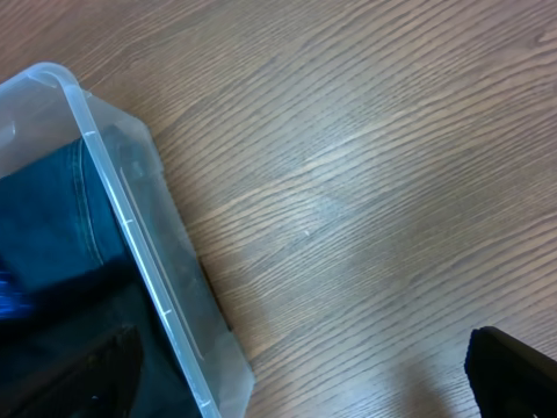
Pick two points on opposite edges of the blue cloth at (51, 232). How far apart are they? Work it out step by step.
Real size ≈ 12.3 cm
Endpoints: (24, 169), (71, 278)
Size in pixels = √((71 − 24)² + (278 − 169)²) = 119 px
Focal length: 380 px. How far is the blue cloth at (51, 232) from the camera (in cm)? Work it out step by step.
Distance from the camera = focal length × real size ÷ size in pixels = 380 × 12.3 ÷ 119 = 39.3 cm
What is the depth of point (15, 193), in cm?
38.7
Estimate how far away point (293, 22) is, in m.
0.41
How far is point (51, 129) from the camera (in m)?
0.38
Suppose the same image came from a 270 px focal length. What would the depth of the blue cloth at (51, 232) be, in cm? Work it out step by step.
Distance from the camera = focal length × real size ÷ size in pixels = 270 × 12.3 ÷ 119 = 27.9 cm
